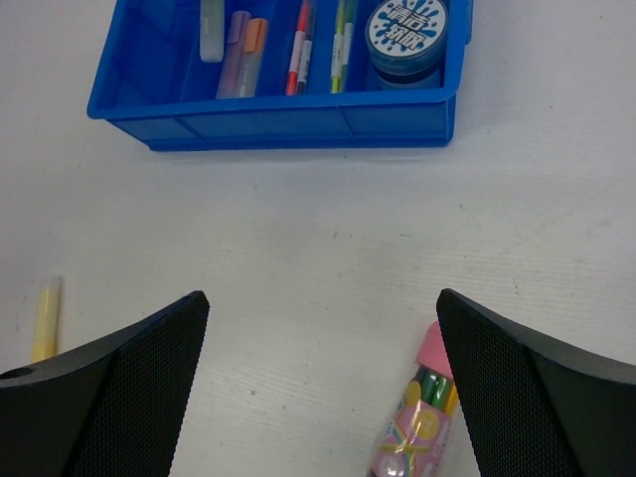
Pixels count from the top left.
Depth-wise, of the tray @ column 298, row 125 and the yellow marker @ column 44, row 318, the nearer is the tray.
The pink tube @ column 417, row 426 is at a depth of twenty-six centimetres.
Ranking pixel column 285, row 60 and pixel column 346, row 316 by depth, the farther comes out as pixel column 285, row 60.
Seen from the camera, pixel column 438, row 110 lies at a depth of twenty-nine centimetres.
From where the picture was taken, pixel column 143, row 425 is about ten centimetres away.
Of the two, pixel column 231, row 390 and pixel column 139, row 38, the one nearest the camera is pixel column 231, row 390.
